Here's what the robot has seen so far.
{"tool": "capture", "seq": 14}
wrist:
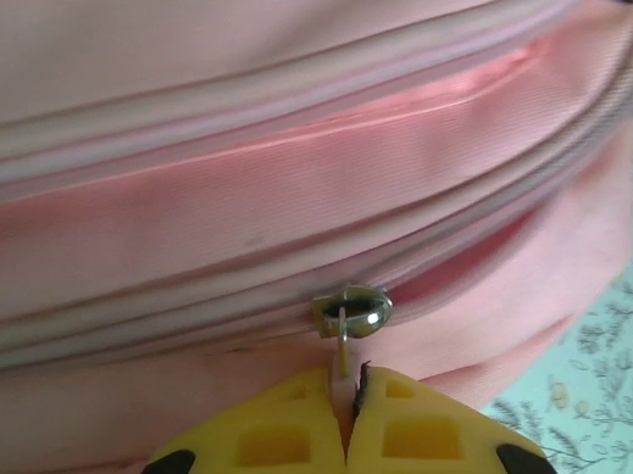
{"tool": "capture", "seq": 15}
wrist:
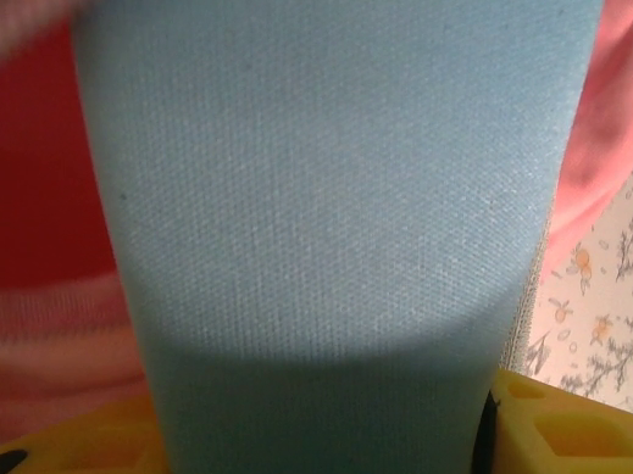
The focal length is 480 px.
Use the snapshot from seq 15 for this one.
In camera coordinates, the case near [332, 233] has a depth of 0.05 metres.
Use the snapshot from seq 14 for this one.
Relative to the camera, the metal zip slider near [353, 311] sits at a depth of 0.09 metres.
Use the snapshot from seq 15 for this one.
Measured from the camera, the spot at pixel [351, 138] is 0.05 metres away.
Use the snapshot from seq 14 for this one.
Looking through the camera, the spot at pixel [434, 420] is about 0.07 metres away.
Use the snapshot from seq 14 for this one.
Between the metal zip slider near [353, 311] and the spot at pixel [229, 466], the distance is 0.03 metres.
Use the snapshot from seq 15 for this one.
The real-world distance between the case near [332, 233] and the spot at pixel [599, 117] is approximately 0.12 metres.
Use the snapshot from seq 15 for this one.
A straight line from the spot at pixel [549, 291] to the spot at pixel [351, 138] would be 0.28 metres long.
